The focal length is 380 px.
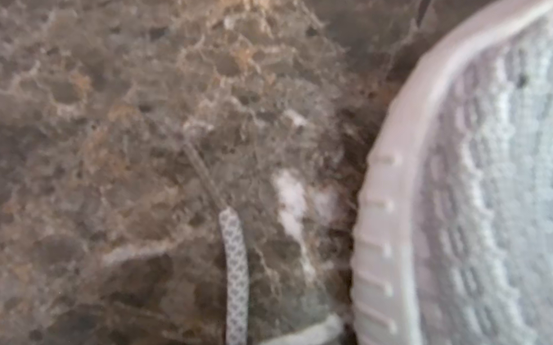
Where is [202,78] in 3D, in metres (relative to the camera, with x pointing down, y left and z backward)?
(-0.022, 0.019, -0.090)

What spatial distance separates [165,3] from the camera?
8.7 centimetres

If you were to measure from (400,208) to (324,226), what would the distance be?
2.5 cm

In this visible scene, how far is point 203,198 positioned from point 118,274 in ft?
0.089

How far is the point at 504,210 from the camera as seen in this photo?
0.072 meters

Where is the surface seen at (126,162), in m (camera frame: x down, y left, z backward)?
(-0.002, 0.037, -0.088)

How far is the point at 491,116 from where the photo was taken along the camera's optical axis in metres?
0.069

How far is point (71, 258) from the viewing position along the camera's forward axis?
88mm

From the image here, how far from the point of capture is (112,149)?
87 mm

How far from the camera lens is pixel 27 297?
0.086 meters

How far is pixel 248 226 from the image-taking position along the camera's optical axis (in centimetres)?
9.6

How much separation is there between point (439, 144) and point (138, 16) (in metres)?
0.071

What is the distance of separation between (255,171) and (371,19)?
0.046m

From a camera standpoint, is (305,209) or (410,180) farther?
(305,209)

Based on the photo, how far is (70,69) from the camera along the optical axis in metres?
0.084

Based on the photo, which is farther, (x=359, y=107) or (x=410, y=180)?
(x=359, y=107)

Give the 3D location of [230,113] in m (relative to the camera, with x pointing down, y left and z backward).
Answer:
(-0.014, 0.012, -0.092)

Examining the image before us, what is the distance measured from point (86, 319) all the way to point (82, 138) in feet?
0.136

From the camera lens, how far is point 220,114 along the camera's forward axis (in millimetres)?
92

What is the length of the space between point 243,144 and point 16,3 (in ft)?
0.202
